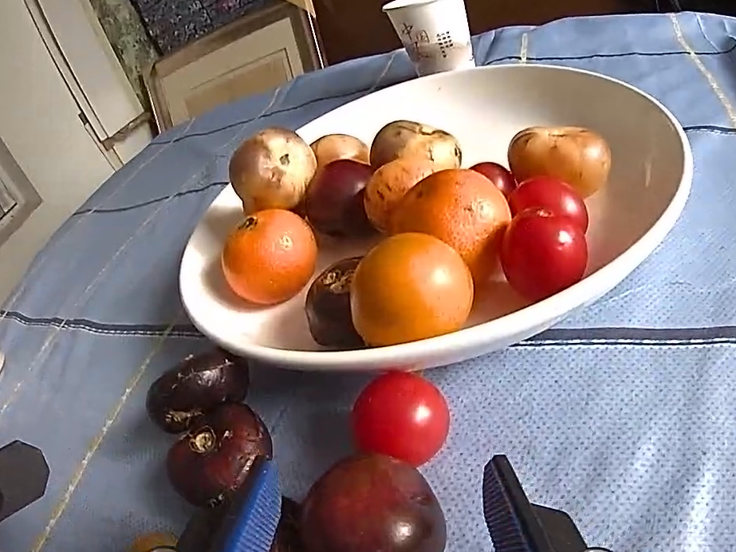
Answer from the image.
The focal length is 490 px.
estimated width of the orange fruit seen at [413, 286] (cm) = 3.7
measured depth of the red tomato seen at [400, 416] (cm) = 14.2
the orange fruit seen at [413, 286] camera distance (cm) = 14.0
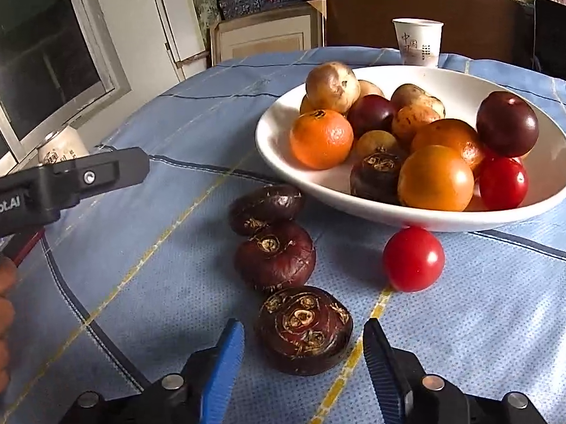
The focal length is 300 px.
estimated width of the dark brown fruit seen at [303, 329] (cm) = 3.9
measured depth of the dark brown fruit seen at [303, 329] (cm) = 11.6
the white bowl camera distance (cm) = 15.6
